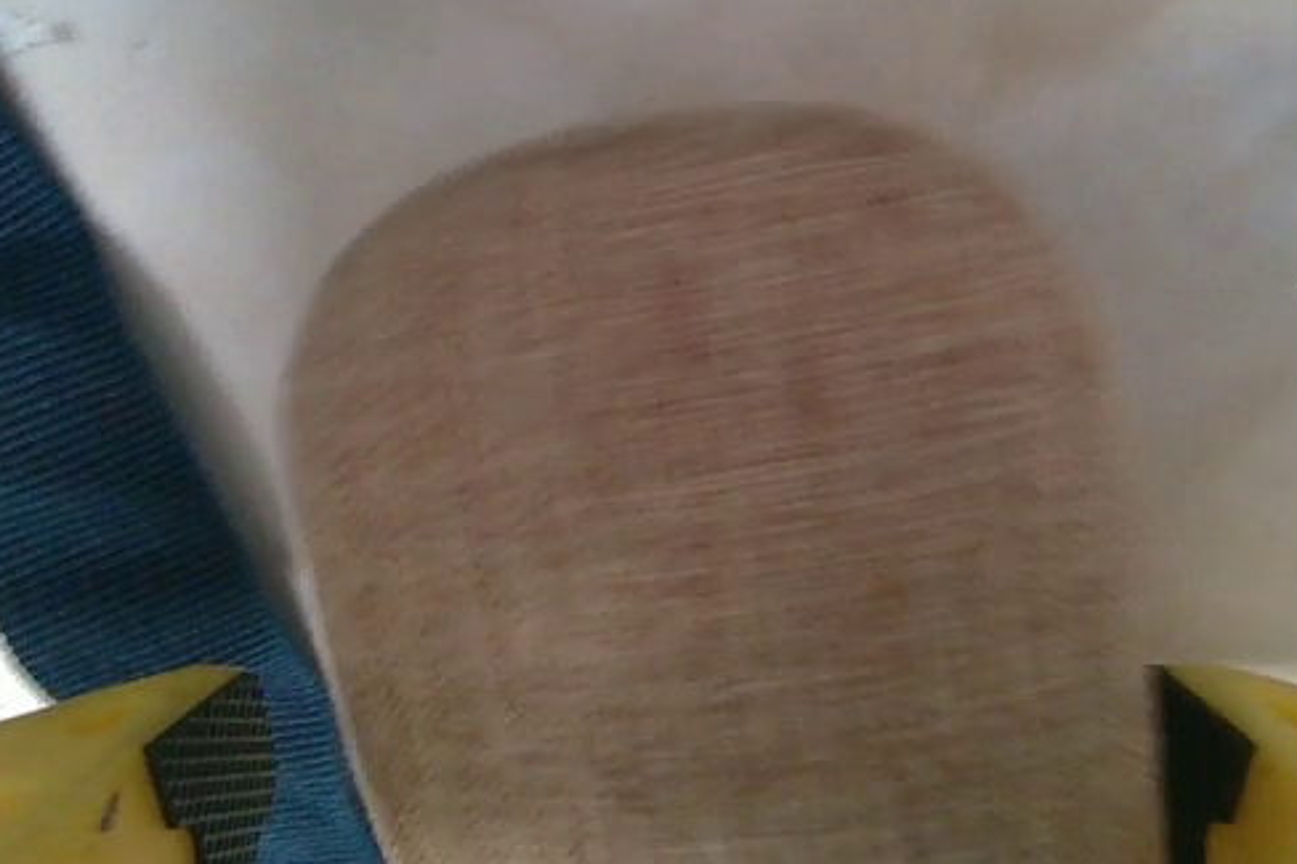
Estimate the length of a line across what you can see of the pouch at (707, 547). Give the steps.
Real size ≈ 8.1 cm
Edges: (313, 576), (1124, 518)
Size in pixels = √((1124 − 313)² + (576 − 518)²) = 813 px
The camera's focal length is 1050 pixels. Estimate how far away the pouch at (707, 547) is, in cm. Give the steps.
Depth = focal length × real size ÷ size in pixels = 1050 × 8.1 ÷ 813 = 10.5 cm
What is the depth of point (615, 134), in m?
0.092
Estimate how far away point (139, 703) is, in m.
0.082
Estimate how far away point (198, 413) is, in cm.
10.9
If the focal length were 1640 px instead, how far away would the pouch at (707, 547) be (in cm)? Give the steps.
Depth = focal length × real size ÷ size in pixels = 1640 × 8.1 ÷ 813 = 16.3 cm
